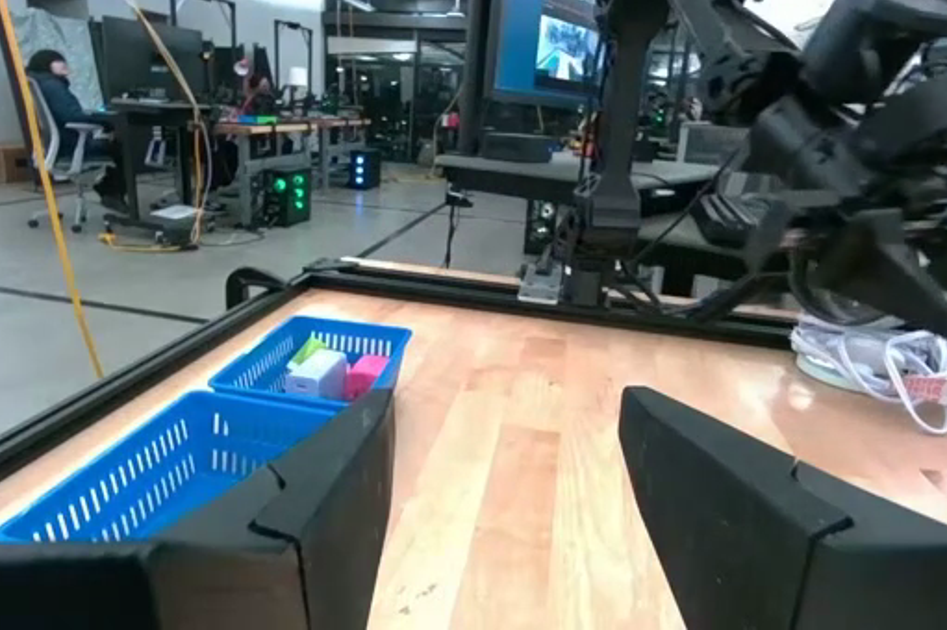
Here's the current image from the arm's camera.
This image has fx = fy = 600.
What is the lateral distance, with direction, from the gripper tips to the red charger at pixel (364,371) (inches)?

3.4 in to the left.

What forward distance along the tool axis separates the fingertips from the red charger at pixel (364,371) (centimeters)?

36.9 cm.

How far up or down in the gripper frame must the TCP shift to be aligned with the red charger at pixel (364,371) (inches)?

7.0 in down.

